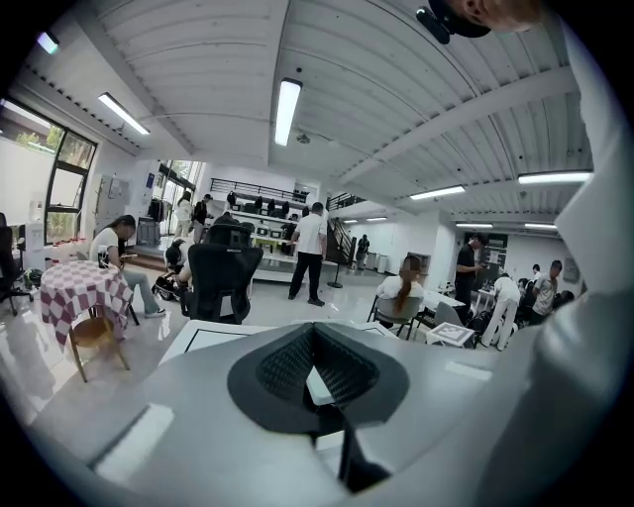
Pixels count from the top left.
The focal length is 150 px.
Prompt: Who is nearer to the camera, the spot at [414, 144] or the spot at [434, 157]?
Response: The spot at [414, 144].

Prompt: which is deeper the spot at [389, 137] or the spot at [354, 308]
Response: The spot at [354, 308].

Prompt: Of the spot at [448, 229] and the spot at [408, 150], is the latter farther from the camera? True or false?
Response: False.

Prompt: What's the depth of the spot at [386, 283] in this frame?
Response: 1.39 meters.

